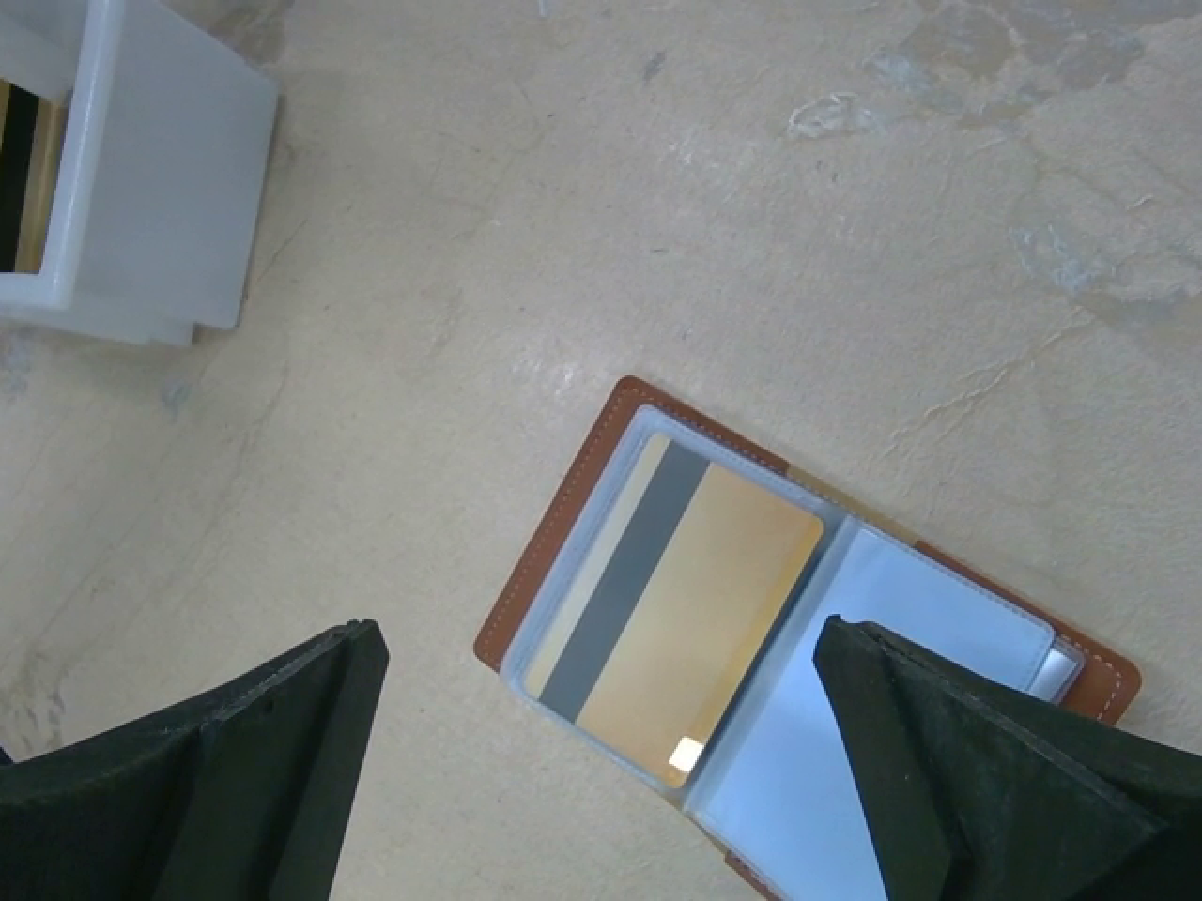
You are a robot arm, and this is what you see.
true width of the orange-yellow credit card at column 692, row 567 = 5.4 cm
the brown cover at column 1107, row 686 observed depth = 19.8 cm
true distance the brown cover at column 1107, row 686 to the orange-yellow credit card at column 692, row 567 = 10.7 cm
